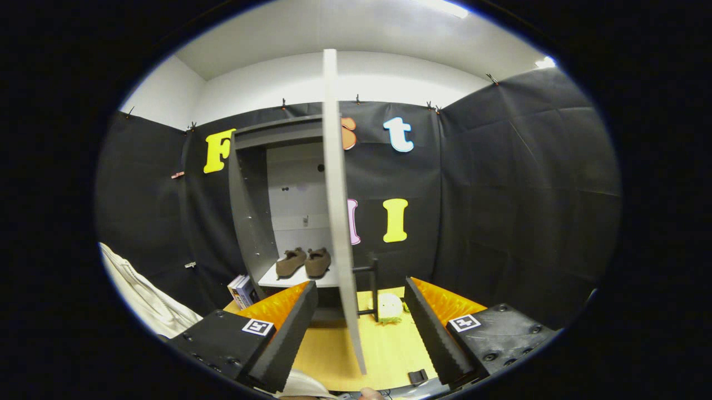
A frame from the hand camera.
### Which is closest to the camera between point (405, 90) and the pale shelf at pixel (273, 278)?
pale shelf at pixel (273, 278)

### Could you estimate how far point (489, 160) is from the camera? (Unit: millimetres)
791

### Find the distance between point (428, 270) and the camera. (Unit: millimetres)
1288

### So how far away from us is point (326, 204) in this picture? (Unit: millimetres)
811

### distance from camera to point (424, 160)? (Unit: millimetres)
1211

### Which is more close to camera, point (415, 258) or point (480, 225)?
point (480, 225)

